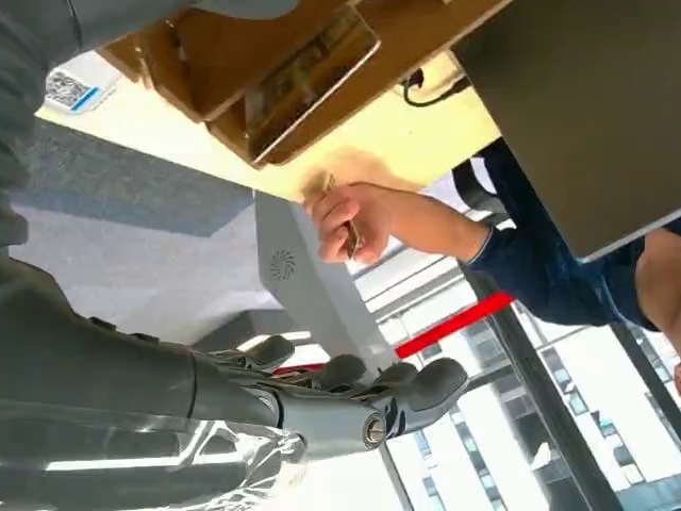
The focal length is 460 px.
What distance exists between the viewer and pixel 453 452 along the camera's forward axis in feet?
11.381

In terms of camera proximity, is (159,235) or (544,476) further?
(544,476)

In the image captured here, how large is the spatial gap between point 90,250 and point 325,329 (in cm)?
112.1

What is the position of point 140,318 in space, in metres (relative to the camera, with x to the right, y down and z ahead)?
(-1.203, 0.382, 2.762)

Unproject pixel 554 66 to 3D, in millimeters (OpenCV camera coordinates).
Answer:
(131, -116, 280)

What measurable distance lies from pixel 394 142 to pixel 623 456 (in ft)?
10.860

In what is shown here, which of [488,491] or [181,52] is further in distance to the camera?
[488,491]

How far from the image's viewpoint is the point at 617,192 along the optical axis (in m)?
0.222

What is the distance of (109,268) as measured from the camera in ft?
6.701

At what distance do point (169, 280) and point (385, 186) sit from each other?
2049 millimetres

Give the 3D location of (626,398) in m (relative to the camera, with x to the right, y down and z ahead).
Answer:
(1.864, 0.935, 2.973)

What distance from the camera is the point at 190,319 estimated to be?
3.121m

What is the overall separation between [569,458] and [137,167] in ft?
10.244

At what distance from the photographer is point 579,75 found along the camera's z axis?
265 mm

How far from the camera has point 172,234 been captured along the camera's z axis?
6.523 feet

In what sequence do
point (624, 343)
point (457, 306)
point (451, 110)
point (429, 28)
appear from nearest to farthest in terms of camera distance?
point (429, 28), point (451, 110), point (624, 343), point (457, 306)

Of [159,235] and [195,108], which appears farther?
[159,235]

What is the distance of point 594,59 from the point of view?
10.33 inches

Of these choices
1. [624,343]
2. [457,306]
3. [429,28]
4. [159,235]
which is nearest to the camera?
[429,28]

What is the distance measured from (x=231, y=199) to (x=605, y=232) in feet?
5.953

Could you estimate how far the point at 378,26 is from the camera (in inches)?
7.16

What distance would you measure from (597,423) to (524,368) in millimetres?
558

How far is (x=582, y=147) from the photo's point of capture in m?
0.245
